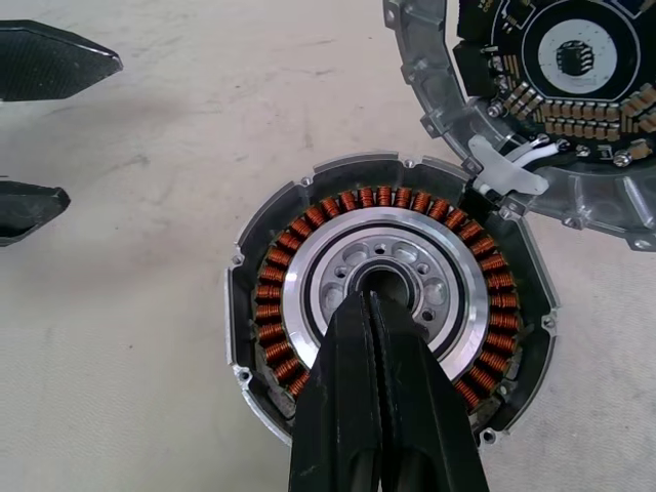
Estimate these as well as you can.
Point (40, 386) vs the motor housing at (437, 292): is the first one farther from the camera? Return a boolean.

True

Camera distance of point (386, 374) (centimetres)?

Approx. 6.6 cm

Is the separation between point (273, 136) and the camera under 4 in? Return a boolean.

False

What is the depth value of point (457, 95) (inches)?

Approx. 4.3 in

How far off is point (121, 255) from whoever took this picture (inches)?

Approx. 6.1 in

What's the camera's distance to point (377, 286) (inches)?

Approx. 4.6 in

